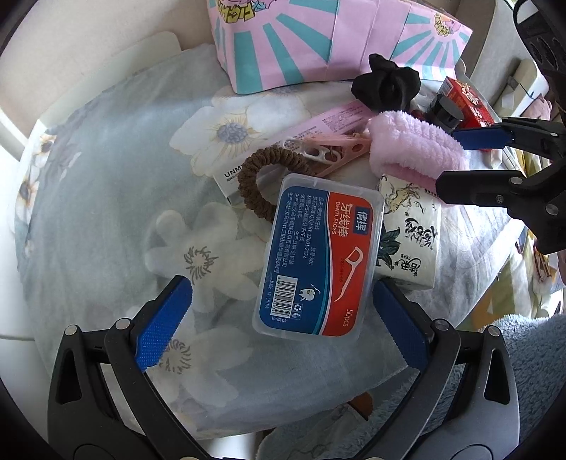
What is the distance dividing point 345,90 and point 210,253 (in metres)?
0.20

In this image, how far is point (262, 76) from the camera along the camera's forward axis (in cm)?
16.0

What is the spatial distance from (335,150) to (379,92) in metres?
0.06

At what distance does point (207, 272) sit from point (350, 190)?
98 millimetres

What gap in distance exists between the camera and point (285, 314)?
0.329 ft

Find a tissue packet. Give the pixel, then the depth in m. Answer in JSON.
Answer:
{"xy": [410, 234], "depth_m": 0.109}

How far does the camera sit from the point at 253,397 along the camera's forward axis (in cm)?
10.2

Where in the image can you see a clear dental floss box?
(318, 254)

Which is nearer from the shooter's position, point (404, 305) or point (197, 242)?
point (404, 305)

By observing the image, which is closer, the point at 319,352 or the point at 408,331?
the point at 408,331

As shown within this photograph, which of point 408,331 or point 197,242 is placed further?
point 197,242

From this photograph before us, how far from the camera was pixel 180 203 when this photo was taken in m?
0.14

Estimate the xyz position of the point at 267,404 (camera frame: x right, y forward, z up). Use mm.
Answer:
(-11, 101, -111)

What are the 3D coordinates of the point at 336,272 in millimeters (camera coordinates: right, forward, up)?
(25, 103, -23)

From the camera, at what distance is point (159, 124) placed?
0.551ft

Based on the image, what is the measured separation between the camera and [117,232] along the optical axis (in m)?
0.13

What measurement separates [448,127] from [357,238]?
0.16 meters

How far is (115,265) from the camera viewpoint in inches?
4.89

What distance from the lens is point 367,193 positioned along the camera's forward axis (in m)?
0.11

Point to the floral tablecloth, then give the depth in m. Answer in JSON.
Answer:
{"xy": [106, 212], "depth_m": 0.137}
